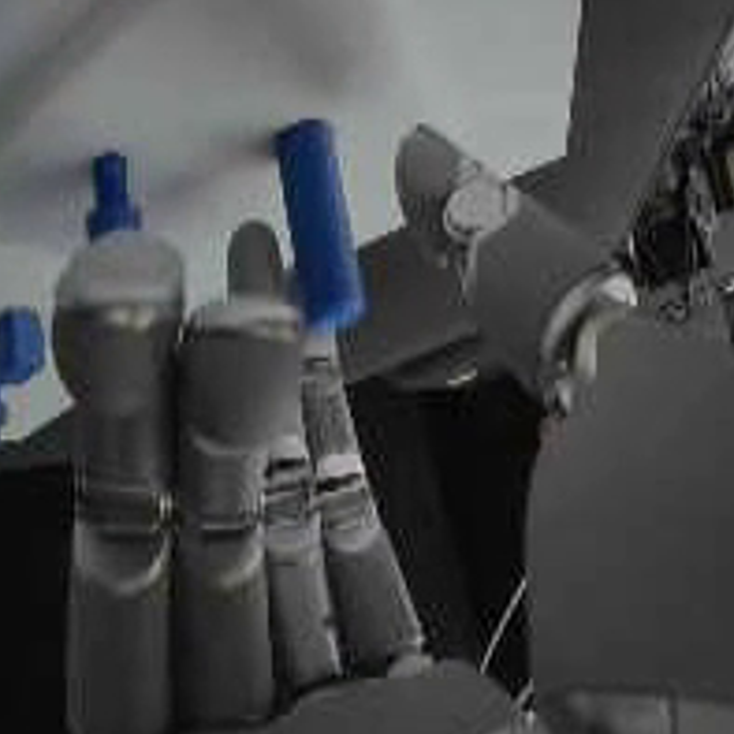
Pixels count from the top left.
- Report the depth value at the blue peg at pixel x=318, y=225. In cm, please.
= 12.5
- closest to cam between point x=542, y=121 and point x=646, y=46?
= point x=646, y=46
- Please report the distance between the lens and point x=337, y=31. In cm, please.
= 10.7
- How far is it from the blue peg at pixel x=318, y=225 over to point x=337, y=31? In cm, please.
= 3.9
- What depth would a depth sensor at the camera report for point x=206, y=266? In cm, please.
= 19.6
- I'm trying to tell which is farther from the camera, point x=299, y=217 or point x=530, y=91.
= point x=530, y=91
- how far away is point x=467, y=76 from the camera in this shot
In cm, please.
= 13.8
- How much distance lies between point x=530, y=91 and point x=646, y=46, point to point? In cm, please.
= 4.7
